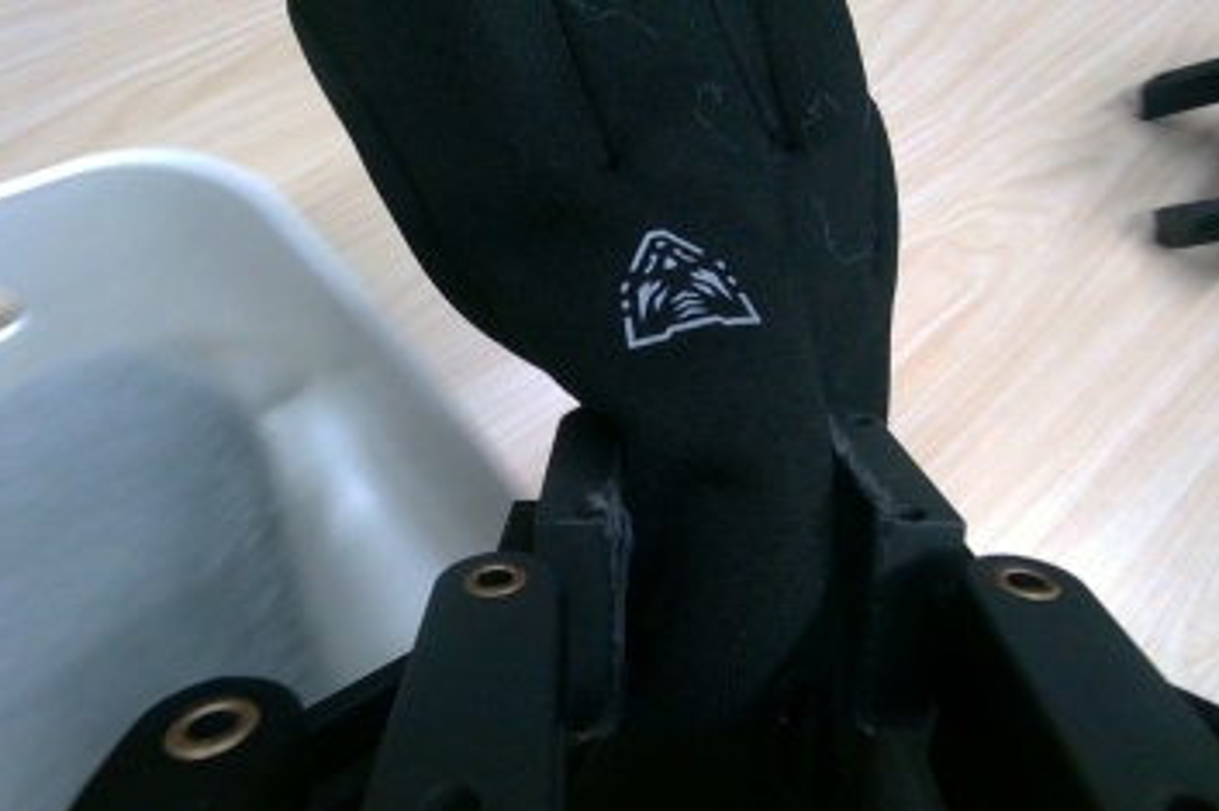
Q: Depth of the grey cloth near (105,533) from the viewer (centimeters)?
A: 22.8 centimeters
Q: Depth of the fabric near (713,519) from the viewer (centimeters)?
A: 8.5 centimeters
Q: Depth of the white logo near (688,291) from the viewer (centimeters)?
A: 8.8 centimeters
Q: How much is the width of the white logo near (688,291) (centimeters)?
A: 1.4 centimeters
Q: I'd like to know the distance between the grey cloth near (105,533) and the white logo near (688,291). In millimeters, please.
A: 228 millimeters
